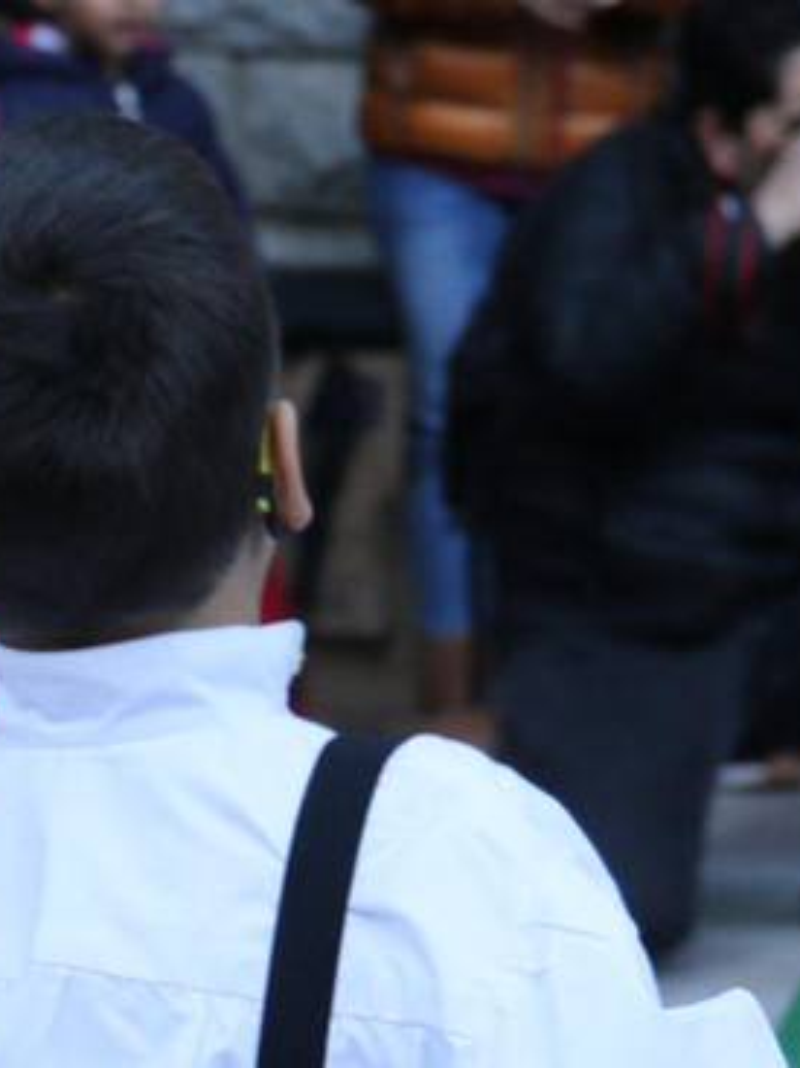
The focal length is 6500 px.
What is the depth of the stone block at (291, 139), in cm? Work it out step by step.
Endpoints: (291, 59), (291, 215)
True size ≈ 26.7 cm
Size in the image = 215 - 59 = 156 px
Depth = focal length · true size / size in the image = 6500 · 26.7 / 156 = 1112.5 cm
